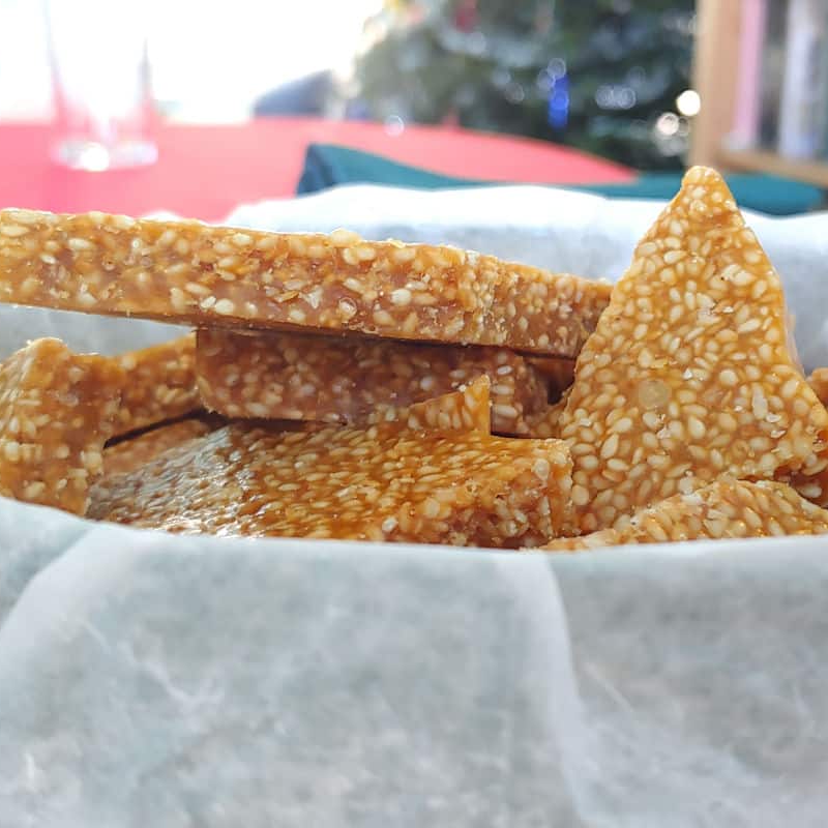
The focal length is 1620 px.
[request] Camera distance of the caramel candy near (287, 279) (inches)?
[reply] 8 inches.
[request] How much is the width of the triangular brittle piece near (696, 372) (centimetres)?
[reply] 4 centimetres.
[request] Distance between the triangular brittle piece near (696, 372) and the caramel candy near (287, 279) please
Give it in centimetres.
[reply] 6 centimetres.
